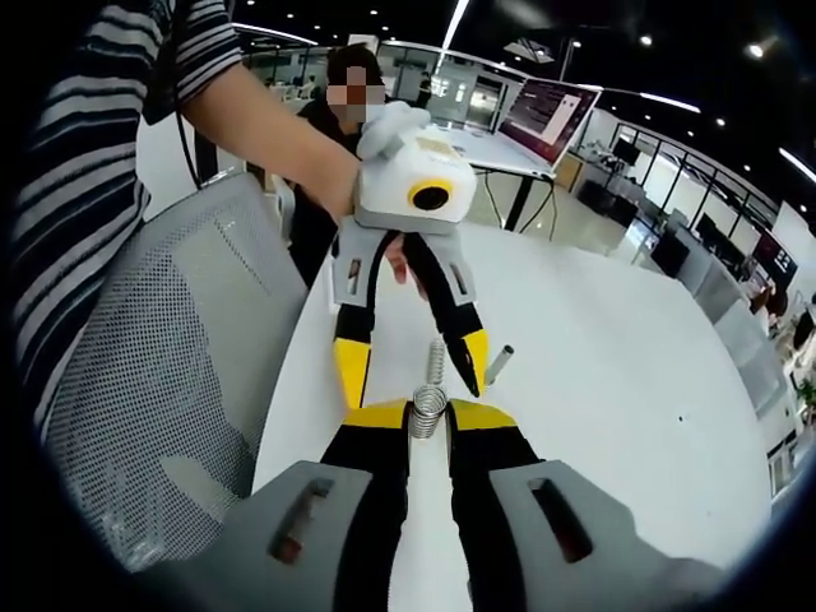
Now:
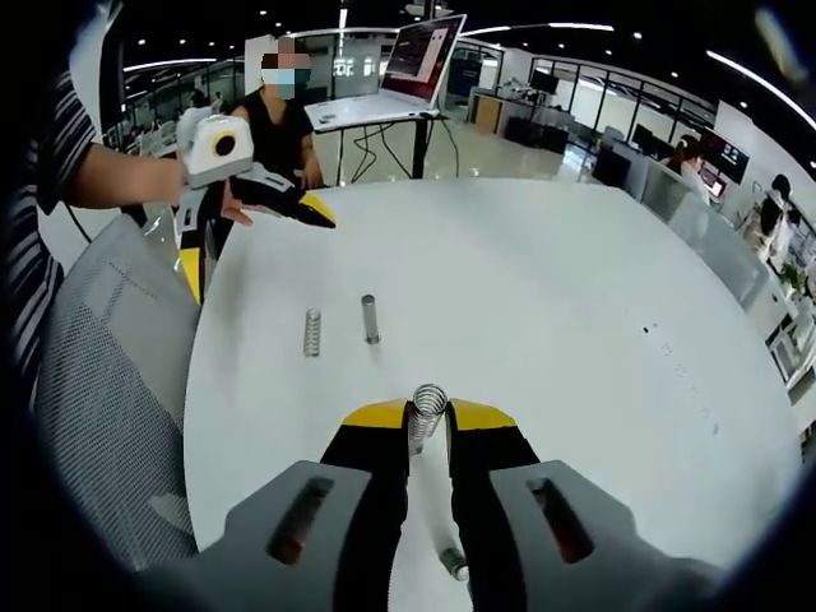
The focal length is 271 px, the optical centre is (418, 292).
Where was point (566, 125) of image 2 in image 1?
[637, 200]
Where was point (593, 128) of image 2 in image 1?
[661, 207]
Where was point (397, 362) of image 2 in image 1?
[506, 409]
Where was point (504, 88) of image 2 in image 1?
[586, 149]
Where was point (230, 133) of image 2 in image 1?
moved
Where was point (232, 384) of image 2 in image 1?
[344, 395]
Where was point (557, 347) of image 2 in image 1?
[618, 421]
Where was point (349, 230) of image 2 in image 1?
hidden
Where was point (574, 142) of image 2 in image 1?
[640, 218]
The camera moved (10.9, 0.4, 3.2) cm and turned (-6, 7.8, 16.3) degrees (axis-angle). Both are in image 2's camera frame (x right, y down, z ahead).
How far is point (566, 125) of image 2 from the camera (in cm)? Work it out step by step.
Match in image 1: (637, 200)
Lens distortion: too large to triangulate
Depth by eye ≈ 368.3 cm
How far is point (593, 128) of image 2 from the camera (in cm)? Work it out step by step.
Match in image 1: (661, 207)
Lens distortion: too large to triangulate
Depth by eye ≈ 361.2 cm
